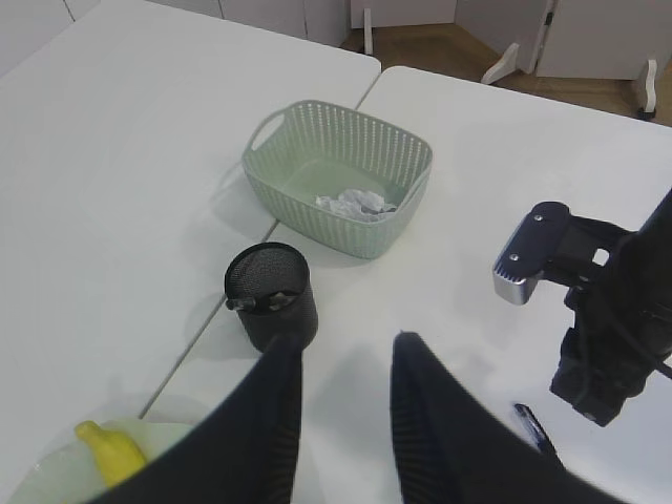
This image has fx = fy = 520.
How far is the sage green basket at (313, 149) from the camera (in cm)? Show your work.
True size ≈ 17.0 cm
Edges: (306, 236), (360, 114)
Apparent size = √((360 - 306)² + (236 - 114)²) = 133 px
Distance = focal length · true size / apparent size = 520 · 17.0 / 133 = 66.5 cm
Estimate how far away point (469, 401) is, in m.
0.088
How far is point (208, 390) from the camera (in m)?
0.547
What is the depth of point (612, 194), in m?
0.661
